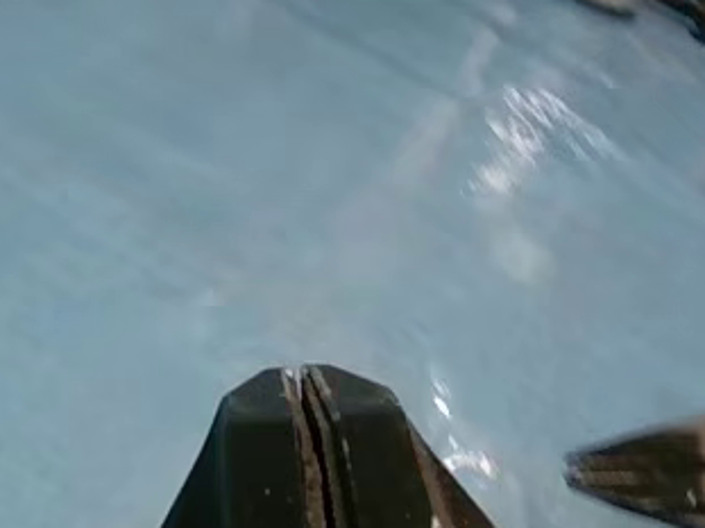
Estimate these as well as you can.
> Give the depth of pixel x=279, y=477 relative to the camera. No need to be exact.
approx. 7 cm
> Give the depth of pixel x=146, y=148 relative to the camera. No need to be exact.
approx. 37 cm
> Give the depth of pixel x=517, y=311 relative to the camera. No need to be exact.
approx. 39 cm
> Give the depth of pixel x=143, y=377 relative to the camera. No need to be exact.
approx. 27 cm
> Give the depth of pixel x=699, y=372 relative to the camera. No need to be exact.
approx. 41 cm
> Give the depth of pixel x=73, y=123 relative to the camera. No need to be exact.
approx. 36 cm
